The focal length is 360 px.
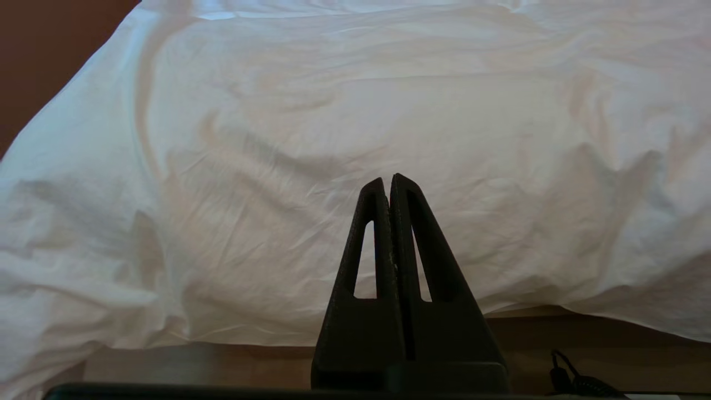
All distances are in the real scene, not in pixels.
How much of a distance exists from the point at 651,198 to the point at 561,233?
0.085 meters

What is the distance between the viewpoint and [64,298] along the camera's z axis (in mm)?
381

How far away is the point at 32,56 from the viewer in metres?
1.186

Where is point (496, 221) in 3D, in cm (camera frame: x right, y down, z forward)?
(13.2, 1.6, 34.3)

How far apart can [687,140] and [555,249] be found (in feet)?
0.508

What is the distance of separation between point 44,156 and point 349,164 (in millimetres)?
335

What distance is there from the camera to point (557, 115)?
35.0 cm

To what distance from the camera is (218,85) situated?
1.359 ft

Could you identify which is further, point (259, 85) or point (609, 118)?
point (259, 85)

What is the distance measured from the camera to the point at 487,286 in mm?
367

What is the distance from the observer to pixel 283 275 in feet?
1.219

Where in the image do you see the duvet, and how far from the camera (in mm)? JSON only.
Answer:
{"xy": [356, 139], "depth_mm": 361}

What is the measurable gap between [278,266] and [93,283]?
210mm

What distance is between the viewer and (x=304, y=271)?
374 millimetres

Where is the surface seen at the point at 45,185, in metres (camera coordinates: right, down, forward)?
(-0.331, -0.022, 0.383)

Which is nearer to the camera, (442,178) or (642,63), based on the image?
(442,178)

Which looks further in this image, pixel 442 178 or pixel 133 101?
pixel 133 101

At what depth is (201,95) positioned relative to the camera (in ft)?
1.325
